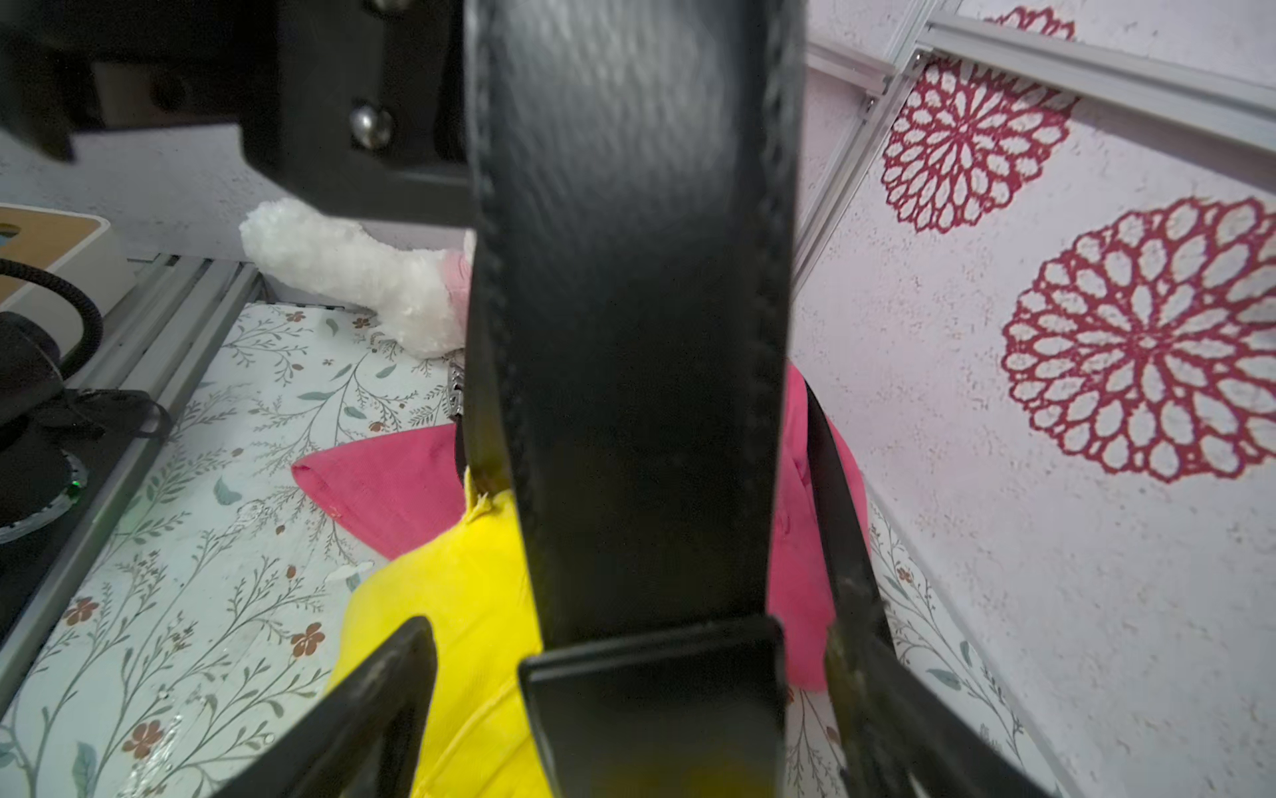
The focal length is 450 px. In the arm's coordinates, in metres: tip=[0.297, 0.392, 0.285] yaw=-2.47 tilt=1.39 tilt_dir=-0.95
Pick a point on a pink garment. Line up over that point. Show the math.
Pink garment: pixel (383, 483)
Going straight down, the gripper lands: below the picture
Offset right in the picture ≈ -0.153 m
Offset up in the picture ≈ 0.206 m
Picture right, in the arm's axes = (cos(yaw), sin(yaw)) = (cos(-2.47), sin(-2.47)) = (-0.783, -0.622)
Picture up, in the arm's axes = (-sin(yaw), cos(yaw)) = (0.622, -0.783)
Move = offset right * picture right + offset up * picture up = -0.153 * (-0.783, -0.622) + 0.206 * (0.622, -0.783) = (0.248, -0.066) m
Target = tip + move = (0.297, 0.392) + (0.248, -0.066) = (0.545, 0.326) m
Length of the move = sqrt(0.248^2 + (-0.066)^2) = 0.257 m
Already lined up (within 0.02 m)? 0.257 >= 0.02, so no
